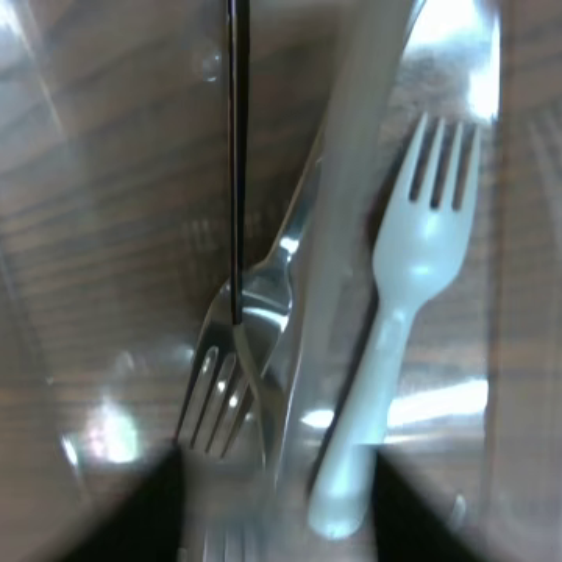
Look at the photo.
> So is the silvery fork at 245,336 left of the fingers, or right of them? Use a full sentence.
In this image, the silvery fork at 245,336 sits on the gripper's left.
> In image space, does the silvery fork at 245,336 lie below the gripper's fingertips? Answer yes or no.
No.
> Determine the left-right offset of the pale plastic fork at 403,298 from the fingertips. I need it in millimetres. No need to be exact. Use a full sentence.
The lateral offset of the pale plastic fork at 403,298 from the gripper fingertips is 39 mm to the right.
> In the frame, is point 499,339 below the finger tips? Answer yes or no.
No.
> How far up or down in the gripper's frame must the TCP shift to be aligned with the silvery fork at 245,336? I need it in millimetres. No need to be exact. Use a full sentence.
In the tool frame, the vertical correction needed to align with the silvery fork at 245,336 is 22 mm down.
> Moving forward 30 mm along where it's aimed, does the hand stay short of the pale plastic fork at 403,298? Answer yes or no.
Yes.
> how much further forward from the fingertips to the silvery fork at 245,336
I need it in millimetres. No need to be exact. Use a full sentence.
The gripper's remaining advance to be level with the silvery fork at 245,336 is 79 mm.
